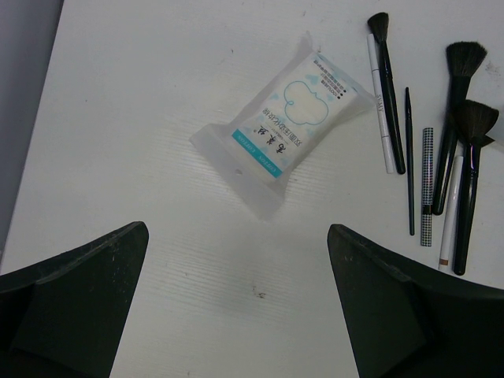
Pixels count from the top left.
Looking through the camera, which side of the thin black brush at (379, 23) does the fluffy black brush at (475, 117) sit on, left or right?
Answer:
right
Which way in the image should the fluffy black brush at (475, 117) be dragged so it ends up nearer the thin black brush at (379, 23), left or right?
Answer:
left
